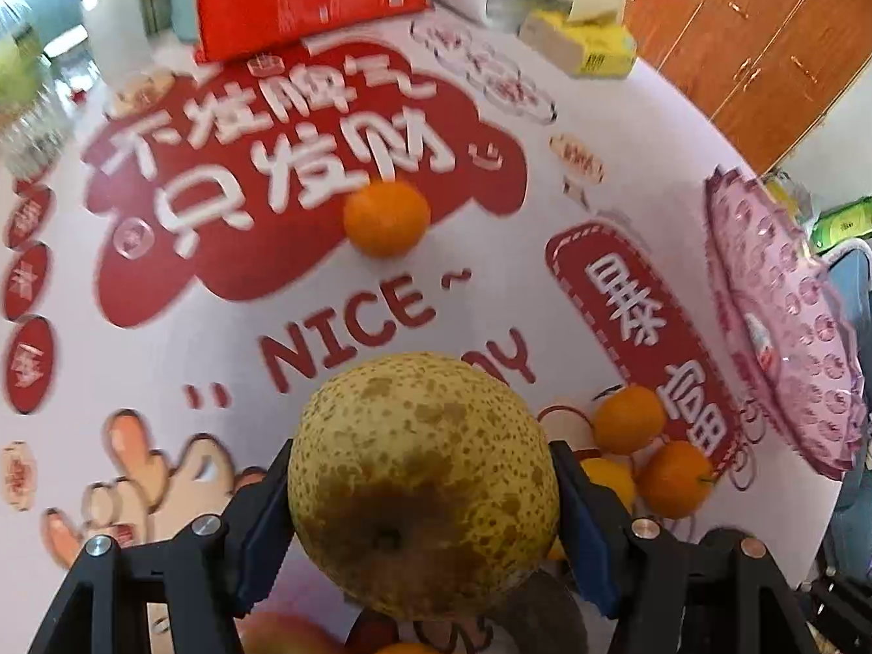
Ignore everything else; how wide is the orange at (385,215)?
4.7 cm

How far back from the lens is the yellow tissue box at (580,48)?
33.9 cm

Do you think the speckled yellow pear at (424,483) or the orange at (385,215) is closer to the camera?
The speckled yellow pear

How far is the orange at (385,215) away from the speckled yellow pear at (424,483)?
15.7 cm

